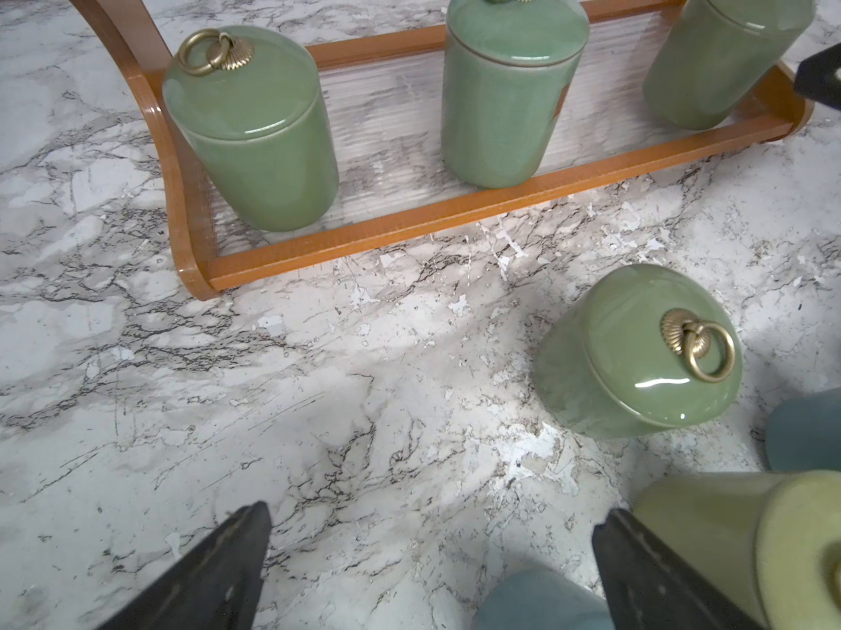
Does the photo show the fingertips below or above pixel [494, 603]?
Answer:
Above
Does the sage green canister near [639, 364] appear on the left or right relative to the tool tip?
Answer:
Right
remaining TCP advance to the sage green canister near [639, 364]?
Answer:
Approximately 63 millimetres
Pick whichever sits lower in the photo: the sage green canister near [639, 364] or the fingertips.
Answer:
The fingertips
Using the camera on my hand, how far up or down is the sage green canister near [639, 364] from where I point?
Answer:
6 millimetres up
